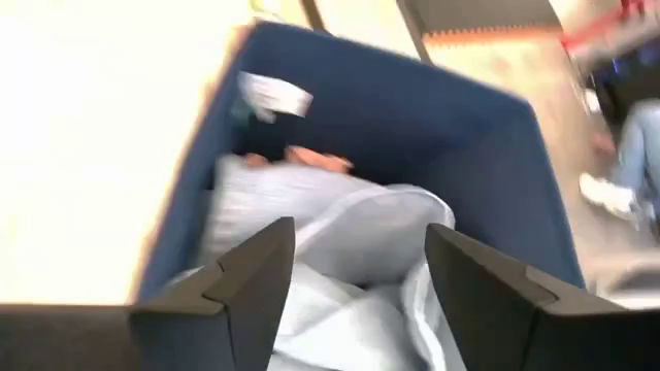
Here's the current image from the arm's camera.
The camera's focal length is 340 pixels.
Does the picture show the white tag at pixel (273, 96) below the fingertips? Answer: No
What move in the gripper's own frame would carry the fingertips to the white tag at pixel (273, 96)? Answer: Left 2.0 inches; up 1.2 inches; forward 6.5 inches
